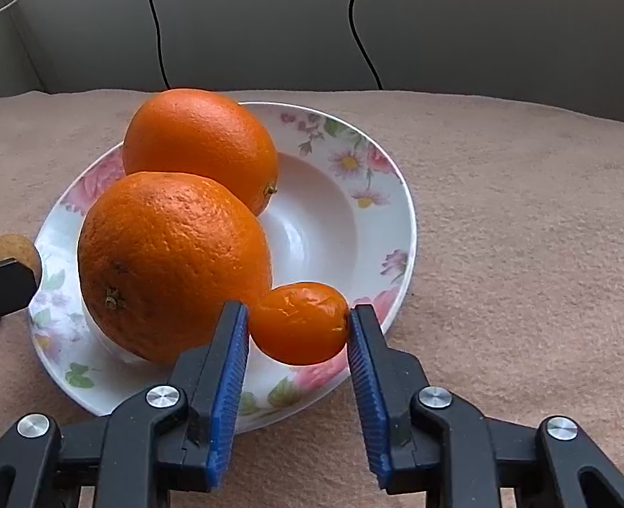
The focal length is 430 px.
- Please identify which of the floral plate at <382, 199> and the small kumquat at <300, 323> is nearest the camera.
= small kumquat
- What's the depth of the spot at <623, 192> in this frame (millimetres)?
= 203
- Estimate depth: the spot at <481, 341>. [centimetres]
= 16.8
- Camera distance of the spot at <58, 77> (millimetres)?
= 510
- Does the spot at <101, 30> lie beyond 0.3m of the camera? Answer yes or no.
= Yes.
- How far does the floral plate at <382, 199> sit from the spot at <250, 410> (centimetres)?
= 10.3
